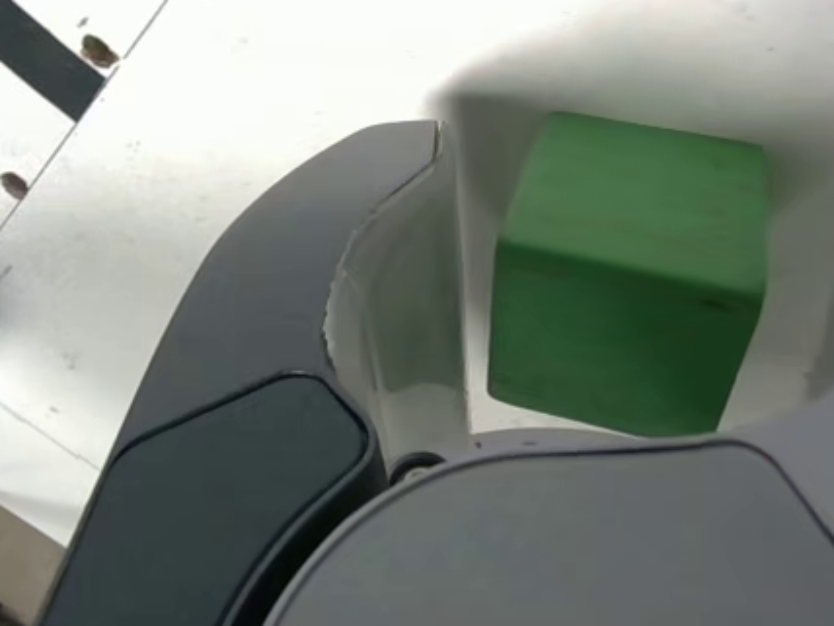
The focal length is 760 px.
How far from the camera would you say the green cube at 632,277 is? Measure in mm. approximately 110 millimeters
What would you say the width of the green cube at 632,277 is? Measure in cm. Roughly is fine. approximately 4 centimeters
